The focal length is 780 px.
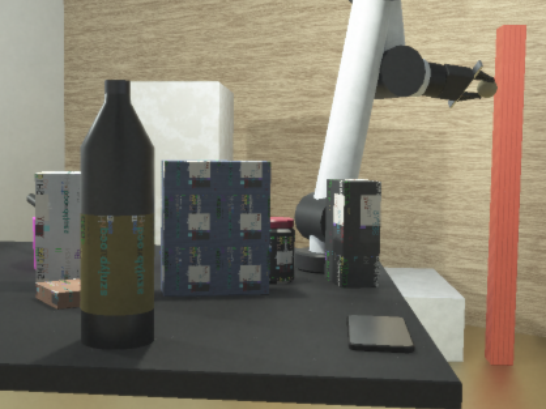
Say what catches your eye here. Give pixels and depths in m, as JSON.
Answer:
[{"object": "box", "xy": [60, 293], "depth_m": 1.093}]

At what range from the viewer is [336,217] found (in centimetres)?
133.2

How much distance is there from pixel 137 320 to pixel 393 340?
0.30 m

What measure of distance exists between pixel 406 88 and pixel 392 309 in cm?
51.8

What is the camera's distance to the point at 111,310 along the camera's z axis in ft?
2.90

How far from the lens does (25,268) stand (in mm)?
1434

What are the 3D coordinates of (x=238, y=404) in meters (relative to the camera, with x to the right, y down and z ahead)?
(-0.119, 0.686, 2.677)

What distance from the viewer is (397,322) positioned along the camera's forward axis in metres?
1.03

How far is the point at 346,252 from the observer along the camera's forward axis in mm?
1302

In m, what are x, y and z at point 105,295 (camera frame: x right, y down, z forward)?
(-0.192, 0.105, 0.884)

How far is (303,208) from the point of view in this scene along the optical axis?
1.49m

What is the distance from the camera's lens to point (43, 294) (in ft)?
3.73

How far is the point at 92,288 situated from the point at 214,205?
0.35 metres

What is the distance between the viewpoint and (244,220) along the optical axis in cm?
121.9

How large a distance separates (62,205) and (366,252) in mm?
504
